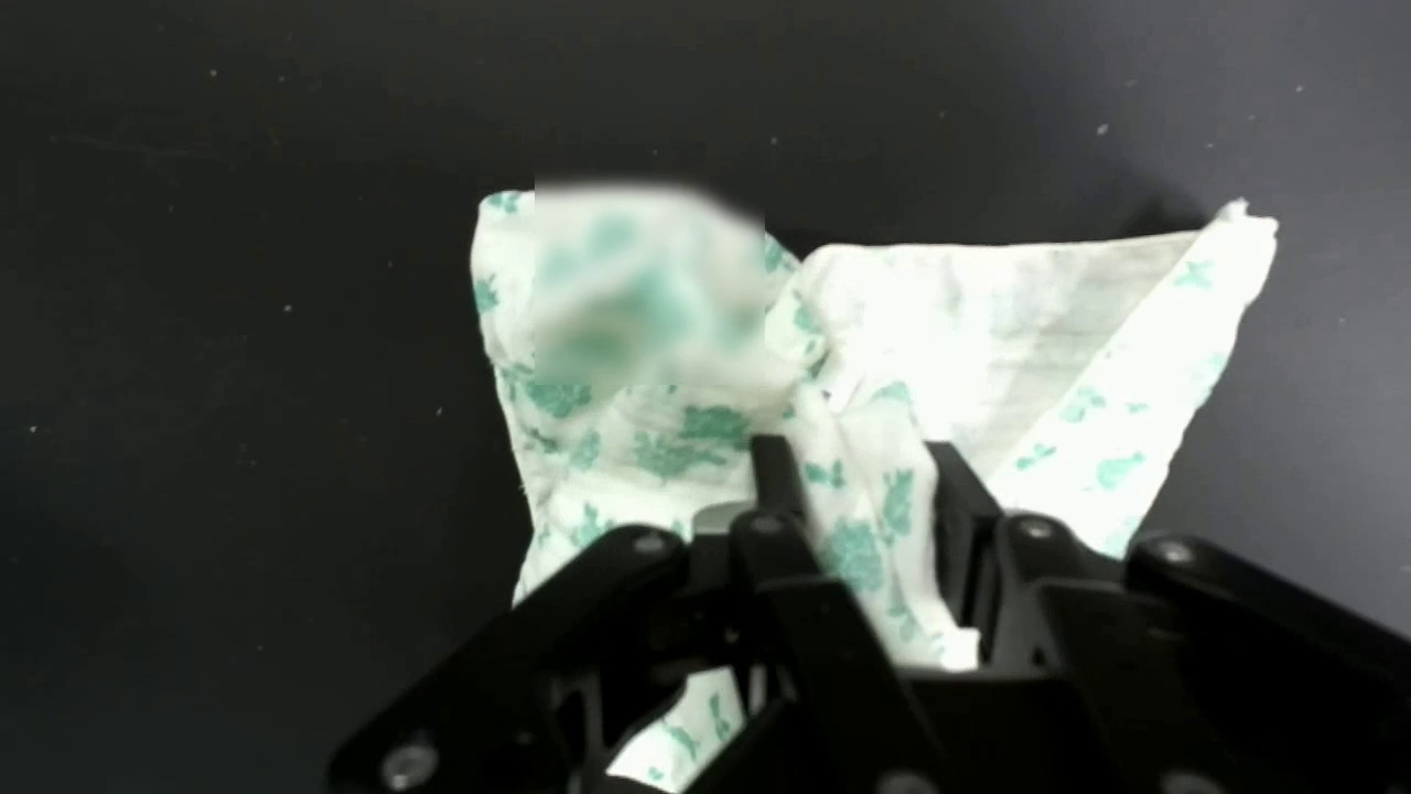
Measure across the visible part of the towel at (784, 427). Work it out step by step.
True size ≈ 15.5 cm
Opposite edges: (506, 420), (1181, 437)
Apparent size = √((1181 - 506)² + (437 - 420)²) = 675 px
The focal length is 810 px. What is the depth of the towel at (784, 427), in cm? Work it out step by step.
Depth = focal length · true size / apparent size = 810 · 15.5 / 675 = 18.6 cm
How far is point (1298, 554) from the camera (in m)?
0.197
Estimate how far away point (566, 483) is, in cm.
19.1
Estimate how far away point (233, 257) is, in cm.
20.4
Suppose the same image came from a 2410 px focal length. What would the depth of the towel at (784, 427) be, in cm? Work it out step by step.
Depth = focal length · true size / apparent size = 2410 · 15.5 / 675 = 55.3 cm
